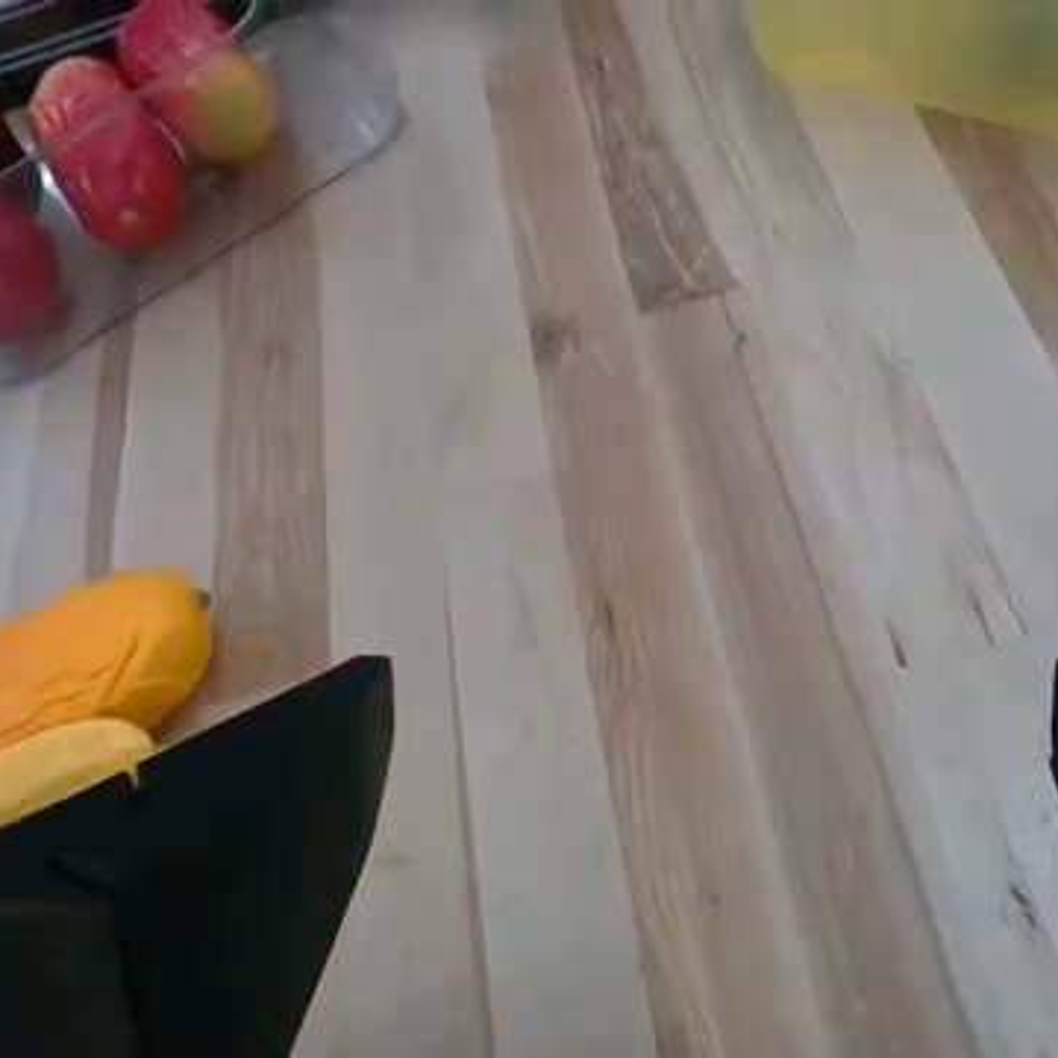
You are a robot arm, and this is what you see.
> If the robot collected items in top-down order as shown in the photo, which of the yellow-green fruit at pixel (86,750) or the apple at pixel (204,83) would be collected later?
The yellow-green fruit
> In standard image coordinates, is the x value of the yellow-green fruit at pixel (86,750) greater than half the image width?
No
> Pulled directly away from the camera, would the yellow-green fruit at pixel (86,750) lead the way ahead of the apple at pixel (204,83)?
No
